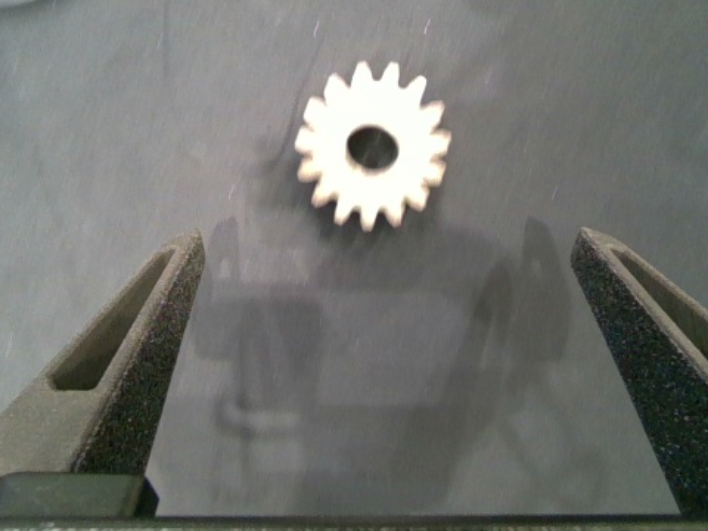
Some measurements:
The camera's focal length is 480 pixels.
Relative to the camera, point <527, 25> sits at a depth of 0.148 m.
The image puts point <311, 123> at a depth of 0.133 m.
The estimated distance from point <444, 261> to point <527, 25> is 0.078 m.
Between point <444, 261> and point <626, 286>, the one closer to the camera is point <626, 286>.
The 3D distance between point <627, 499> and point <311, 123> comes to 0.187 m.
